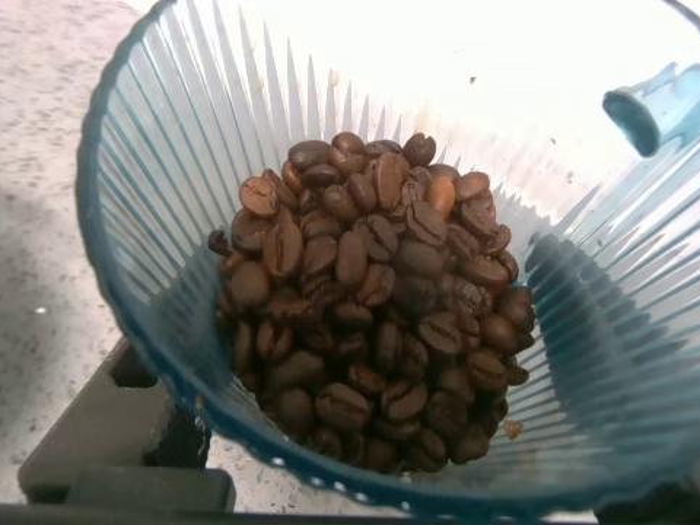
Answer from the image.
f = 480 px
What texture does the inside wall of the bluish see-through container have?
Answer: It has narrow ridges running up and down its sides.
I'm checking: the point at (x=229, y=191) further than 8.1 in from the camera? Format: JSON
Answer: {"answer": false}
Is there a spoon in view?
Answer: No, there isn't.
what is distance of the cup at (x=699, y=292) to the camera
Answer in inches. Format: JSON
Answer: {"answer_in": 3.8}
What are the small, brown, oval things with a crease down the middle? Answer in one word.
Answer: Beans
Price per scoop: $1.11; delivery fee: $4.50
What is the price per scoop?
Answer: The price per scoop is $1.11.
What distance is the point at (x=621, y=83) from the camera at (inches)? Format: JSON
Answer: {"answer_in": 4.5}
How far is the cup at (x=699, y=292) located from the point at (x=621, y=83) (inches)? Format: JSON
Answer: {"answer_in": 2.1}
